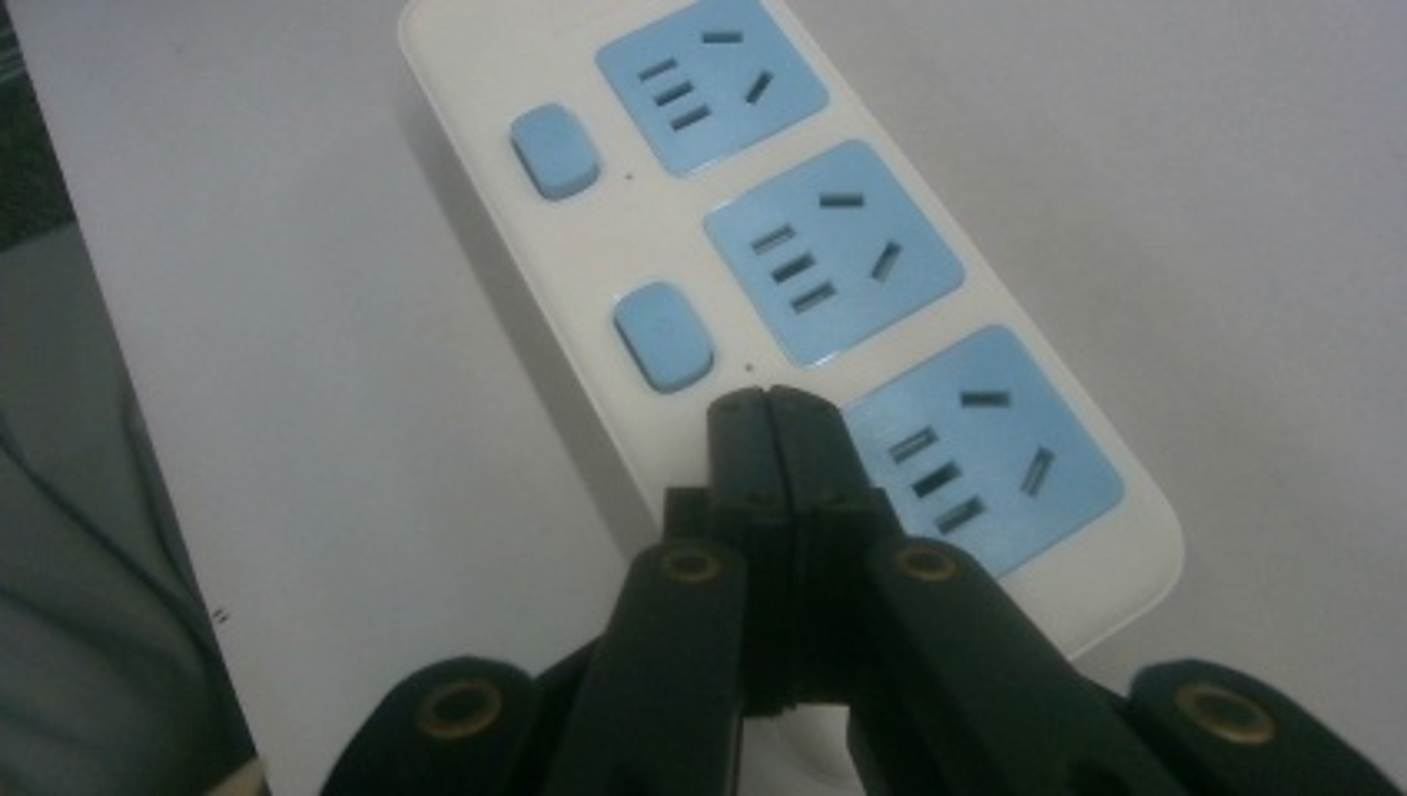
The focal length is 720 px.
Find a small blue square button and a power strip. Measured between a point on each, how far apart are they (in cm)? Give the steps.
Small blue square button: pixel (555, 147), depth ≈ 12.7 cm
Power strip: pixel (741, 253), depth ≈ 12.2 cm
Offset in the image plane ≈ 3.8 cm
Depth offset = 12.7 - 12.2 = 0.5 cm
Total distance = √(offset in the image plane² + depth offset²) = √(3.8² + 0.5²) = 3.8 cm
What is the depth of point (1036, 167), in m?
0.159
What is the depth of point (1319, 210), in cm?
15.4
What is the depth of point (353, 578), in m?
0.136
